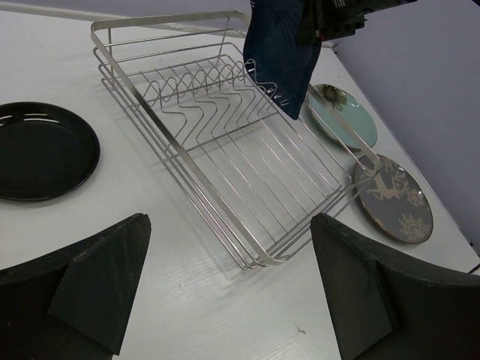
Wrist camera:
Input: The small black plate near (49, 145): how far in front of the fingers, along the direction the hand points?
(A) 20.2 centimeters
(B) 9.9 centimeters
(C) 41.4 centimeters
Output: A
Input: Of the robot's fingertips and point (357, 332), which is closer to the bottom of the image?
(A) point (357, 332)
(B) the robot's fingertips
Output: A
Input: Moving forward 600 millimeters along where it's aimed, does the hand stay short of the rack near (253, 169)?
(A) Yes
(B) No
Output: B
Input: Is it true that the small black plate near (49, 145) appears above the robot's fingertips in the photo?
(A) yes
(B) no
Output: A
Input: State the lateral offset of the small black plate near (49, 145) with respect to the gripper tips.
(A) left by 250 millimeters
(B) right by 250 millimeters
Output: A
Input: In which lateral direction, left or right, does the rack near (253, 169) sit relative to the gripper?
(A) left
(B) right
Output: B
